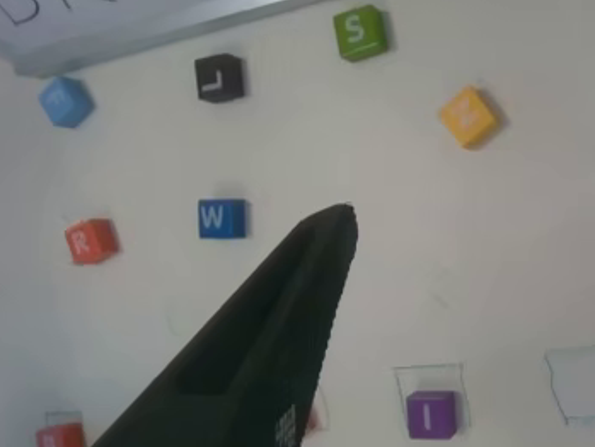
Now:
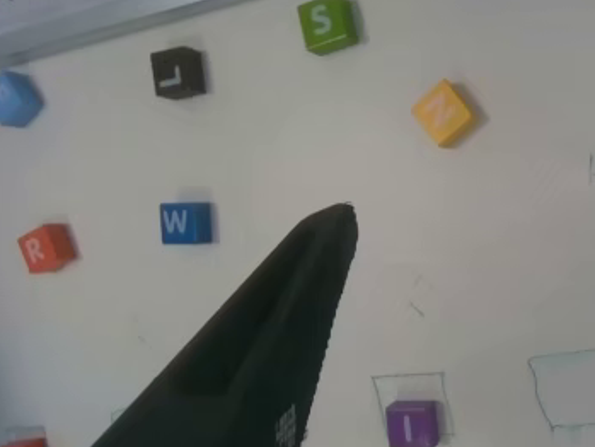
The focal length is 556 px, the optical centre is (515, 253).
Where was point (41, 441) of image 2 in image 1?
[78, 425]
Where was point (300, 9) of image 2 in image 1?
[336, 19]
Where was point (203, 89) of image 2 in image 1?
[243, 93]
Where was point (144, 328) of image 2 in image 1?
[178, 318]
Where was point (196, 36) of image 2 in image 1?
[238, 44]
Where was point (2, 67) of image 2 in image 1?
[58, 73]
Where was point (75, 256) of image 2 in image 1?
[117, 249]
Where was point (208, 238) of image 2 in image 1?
[242, 232]
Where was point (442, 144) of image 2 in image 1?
[466, 145]
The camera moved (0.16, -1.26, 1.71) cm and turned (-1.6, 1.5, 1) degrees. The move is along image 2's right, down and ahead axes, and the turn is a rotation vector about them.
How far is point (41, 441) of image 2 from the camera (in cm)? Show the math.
Match in image 1: (78, 425)
Lens distortion: too large to triangulate
Depth ~ 44.4 cm
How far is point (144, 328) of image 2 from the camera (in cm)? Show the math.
Match in image 1: (178, 318)
Lens distortion: small
Without the rotation = (178, 318) rotated by (1.6, -1.5, -1) degrees = (160, 309)
Disparity in y = 309 - 328 = -19 px
Pixels from centre = 309 - 253 = 56 px
Depth = (focal length * move down - pixels from centre * move ahead) / disparity = (556 * (-1.26) - 56 * 1.71) / (-19) = (-700.56 - 95.76) / (-19) = -796.32 / (-19) = 41.9 cm
